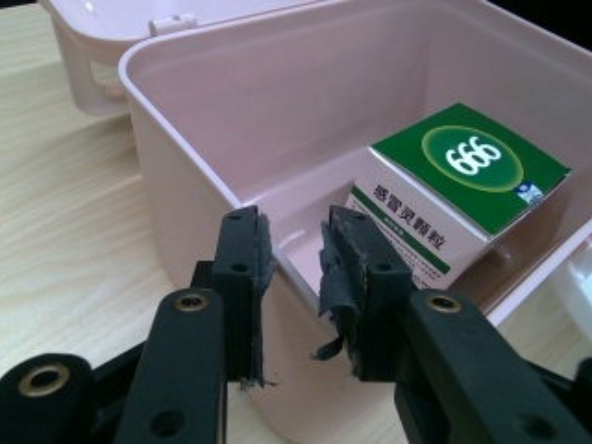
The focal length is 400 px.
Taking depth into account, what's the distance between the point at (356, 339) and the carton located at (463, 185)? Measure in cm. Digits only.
15.0

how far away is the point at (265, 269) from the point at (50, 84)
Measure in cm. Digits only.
33.8

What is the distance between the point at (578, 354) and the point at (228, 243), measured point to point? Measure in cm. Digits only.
25.7

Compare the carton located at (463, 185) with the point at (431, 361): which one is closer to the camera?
point at (431, 361)

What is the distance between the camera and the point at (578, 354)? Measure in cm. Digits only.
25.2

